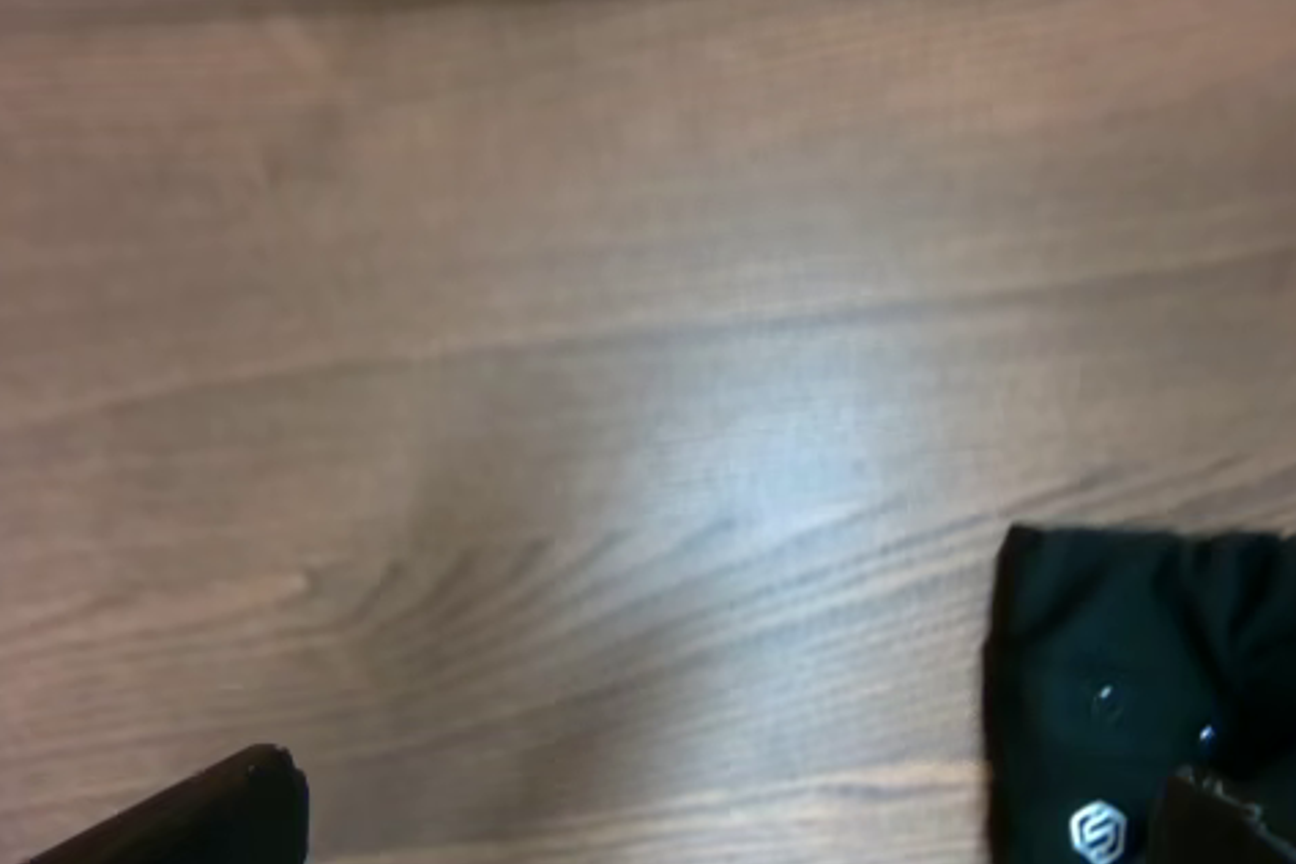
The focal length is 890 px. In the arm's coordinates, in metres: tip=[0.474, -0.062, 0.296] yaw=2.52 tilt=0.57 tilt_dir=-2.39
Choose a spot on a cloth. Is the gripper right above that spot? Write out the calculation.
Cloth: pixel (1182, 649)
Where the gripper would land: (643, 628)
Offset right in the picture ~ 0.248 m
Offset up in the picture ~ -0.007 m
Picture right, in the arm's axes = (cos(yaw), sin(yaw)) = (cos(2.52), sin(2.52)) = (-0.813, 0.582)
Picture up, in the arm's axes = (-sin(yaw), cos(yaw)) = (-0.582, -0.813)
Move = offset right * picture right + offset up * picture up = 0.248 * (-0.813, 0.582) + (-0.007) * (-0.582, -0.813) = (-0.198, 0.150) m
Goal = tip + move = (0.474, -0.062) + (-0.198, 0.150) = (0.276, 0.088) m
Length of the move = sqrt((-0.198)**2 + 0.150**2) = 0.248 m
Lined up (within 0.02 m)? 0.248 >= 0.02, so no
